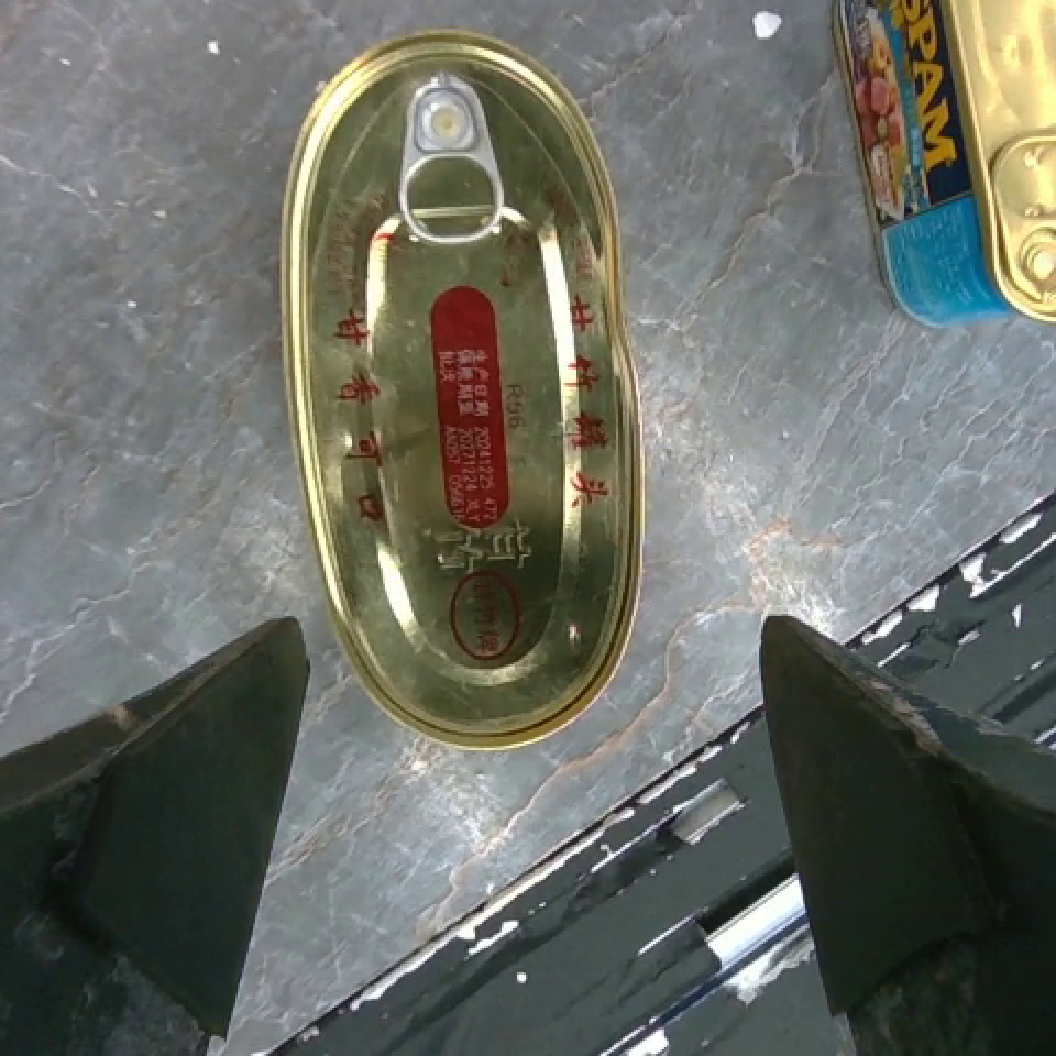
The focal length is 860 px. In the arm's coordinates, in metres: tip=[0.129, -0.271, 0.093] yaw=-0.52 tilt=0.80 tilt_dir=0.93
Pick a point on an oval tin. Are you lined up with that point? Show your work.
Oval tin: pixel (467, 405)
Spot straight below the gripper: (508, 599)
Error right in the image ≈ -0.009 m
Error up in the image ≈ 0.042 m
Image right, in the arm's axes = (cos(yaw), sin(yaw)) = (cos(-0.52), sin(-0.52)) = (0.868, -0.497)
Image up, in the arm's axes = (-sin(yaw), cos(yaw)) = (0.497, 0.868)
Move = error right × image right + error up × image up = -0.009 × (0.868, -0.497) + 0.042 × (0.497, 0.868) = (0.013, 0.041) m
New position = tip + move = (0.129, -0.271) + (0.013, 0.041) = (0.142, -0.230) m
Length of the move = √(0.013² + 0.041²) = 0.043 m
Lined up (within 0.02 m)? 0.043 ≥ 0.02, so no
